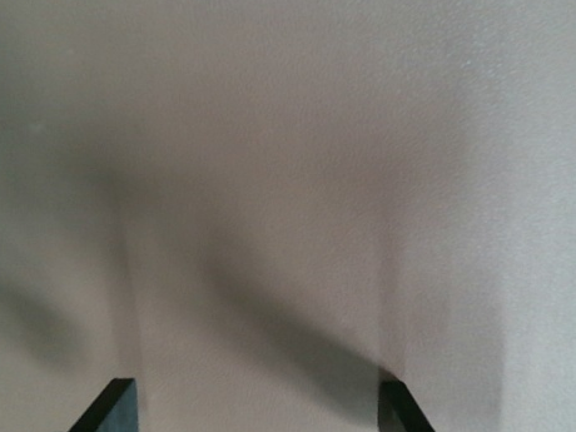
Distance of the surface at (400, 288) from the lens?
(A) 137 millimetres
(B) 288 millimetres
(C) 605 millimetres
A
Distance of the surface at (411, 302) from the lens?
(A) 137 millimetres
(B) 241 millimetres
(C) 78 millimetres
A
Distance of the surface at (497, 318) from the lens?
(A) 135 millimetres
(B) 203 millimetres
A
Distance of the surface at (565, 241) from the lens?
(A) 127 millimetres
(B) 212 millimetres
A
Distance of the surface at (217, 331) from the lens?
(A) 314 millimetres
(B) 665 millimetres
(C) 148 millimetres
C
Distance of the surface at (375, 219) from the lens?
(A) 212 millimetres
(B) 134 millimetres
B
